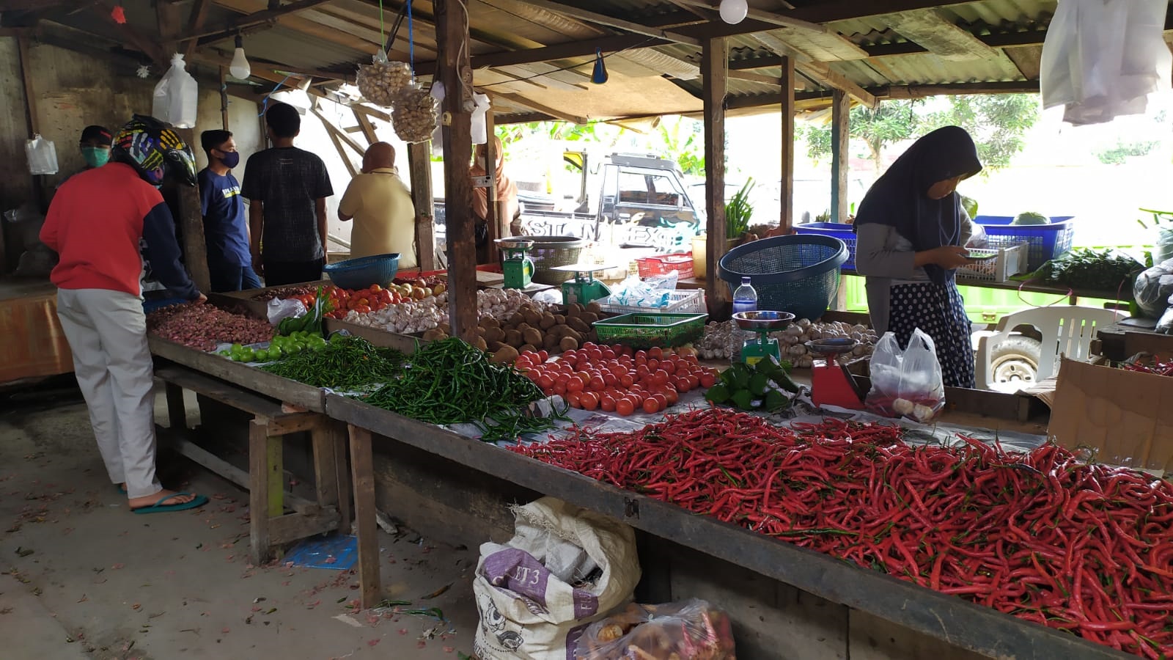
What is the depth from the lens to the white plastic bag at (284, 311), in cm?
545.7
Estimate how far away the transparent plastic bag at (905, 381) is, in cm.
297.1
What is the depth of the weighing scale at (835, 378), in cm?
316.0
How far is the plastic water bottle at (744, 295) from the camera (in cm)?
446.9
